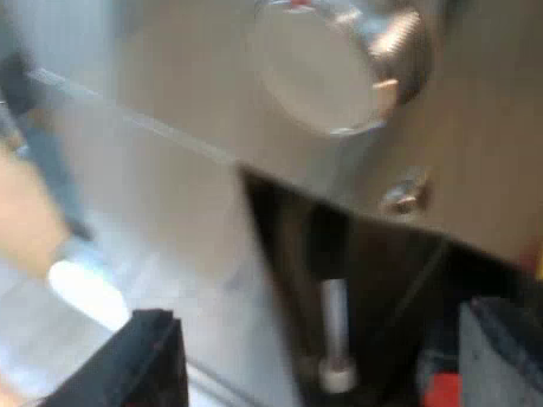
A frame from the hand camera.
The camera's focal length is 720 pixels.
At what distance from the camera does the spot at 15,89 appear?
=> The estimated depth of the spot at 15,89 from the camera is 0.298 m.
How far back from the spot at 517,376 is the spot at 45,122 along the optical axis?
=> The extra depth of the spot at 45,122 over the spot at 517,376 is 0.208 m.
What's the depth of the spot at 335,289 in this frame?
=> The spot at 335,289 sits 0.268 m from the camera.
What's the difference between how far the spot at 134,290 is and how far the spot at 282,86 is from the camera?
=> Subtracting the depth of the spot at 282,86 from that of the spot at 134,290 gives 0.181 m.
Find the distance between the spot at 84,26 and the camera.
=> The spot at 84,26 has a depth from the camera of 0.233 m.
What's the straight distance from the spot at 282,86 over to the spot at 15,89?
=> The spot at 282,86 and the spot at 15,89 are 0.167 m apart.
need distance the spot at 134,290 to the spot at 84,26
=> The spot at 134,290 and the spot at 84,26 sit about 0.155 m from each other.
